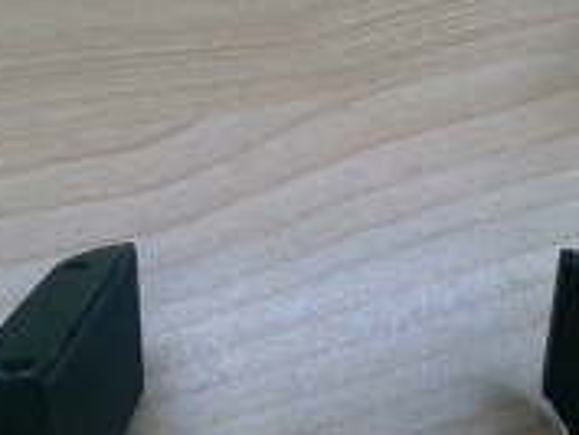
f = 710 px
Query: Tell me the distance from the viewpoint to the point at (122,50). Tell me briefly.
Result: About 5.7 inches.
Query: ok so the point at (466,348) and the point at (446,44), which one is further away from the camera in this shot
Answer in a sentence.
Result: My answer is the point at (446,44).
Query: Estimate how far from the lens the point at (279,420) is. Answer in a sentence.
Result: It's about 4.2 inches away.
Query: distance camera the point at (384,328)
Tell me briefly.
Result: 4.6 inches.
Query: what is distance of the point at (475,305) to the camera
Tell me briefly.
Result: Looks like 4.7 inches.
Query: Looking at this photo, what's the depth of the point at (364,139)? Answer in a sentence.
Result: It's 5.4 inches away.
